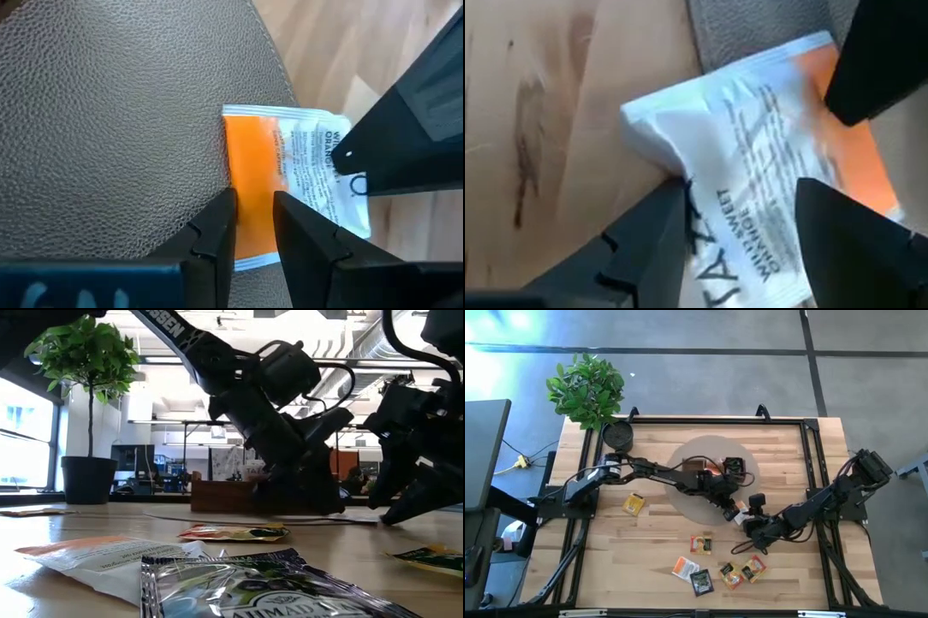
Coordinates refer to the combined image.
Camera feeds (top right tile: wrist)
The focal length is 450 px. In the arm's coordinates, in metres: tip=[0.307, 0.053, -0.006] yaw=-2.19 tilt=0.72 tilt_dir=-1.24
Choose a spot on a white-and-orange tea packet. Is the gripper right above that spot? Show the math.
White-and-orange tea packet: at (760, 167)
Spot straight below the gripper: (742, 194)
Offset right in the image ≈ 0.005 m
Offset up in the image ≈ 0.007 m
Image right, in the arm's axes = (cos(yaw), sin(yaw)) = (cos(-2.19), sin(-2.19)) = (-0.580, -0.814)
Image up, in the arm's axes = (-sin(yaw), cos(yaw)) = (0.814, -0.580)
Move = offset right × image right + offset up × image up = 0.005 × (-0.580, -0.814) + 0.007 × (0.814, -0.580) = (0.003, -0.008) m
New position = tip + move = (0.307, 0.053) + (0.003, -0.008) = (0.310, 0.045) m
Length of the move = √(0.003² + (-0.008)²) = 0.009 m
Lined up (within 0.02 m)? 0.009 < 0.02, so yes
